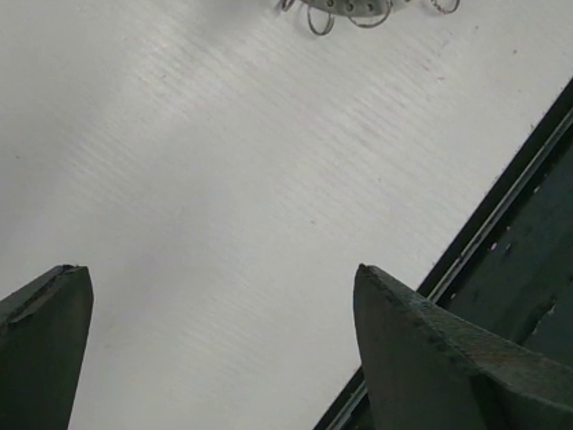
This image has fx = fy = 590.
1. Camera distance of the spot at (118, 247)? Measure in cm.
32.6 cm
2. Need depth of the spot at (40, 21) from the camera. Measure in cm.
29.0 cm
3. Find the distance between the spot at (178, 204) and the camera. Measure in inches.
13.0 in
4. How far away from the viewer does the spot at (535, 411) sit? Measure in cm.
6.6 cm
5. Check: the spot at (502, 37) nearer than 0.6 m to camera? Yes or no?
yes
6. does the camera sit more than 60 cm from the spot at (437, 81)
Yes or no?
no
